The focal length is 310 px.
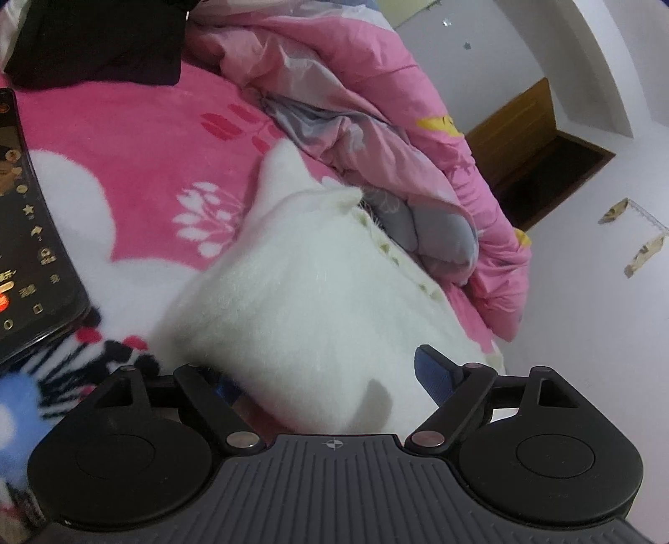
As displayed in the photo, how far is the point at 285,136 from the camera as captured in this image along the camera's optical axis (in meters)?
0.459

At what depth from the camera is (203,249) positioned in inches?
6.50

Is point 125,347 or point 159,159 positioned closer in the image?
point 125,347

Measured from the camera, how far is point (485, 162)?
2.298 m

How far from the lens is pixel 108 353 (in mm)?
91

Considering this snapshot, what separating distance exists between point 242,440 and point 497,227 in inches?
33.02

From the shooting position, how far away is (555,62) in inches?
71.75

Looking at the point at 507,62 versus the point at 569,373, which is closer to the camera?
the point at 569,373

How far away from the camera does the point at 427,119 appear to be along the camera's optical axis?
1.739 ft

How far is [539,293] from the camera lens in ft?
5.251

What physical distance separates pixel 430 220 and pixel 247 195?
1.319ft

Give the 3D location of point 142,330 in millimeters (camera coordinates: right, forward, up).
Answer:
(-77, 108, -21)

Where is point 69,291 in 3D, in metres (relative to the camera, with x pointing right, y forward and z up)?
(-0.099, 0.086, -0.005)

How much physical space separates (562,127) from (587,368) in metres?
2.361

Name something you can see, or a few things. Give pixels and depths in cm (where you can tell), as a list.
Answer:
- white garment (318, 293)
- blanket (138, 155): 16.4 cm

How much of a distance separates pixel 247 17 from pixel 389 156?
1.076ft

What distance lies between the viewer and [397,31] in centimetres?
188.9

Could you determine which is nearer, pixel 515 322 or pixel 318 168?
pixel 318 168
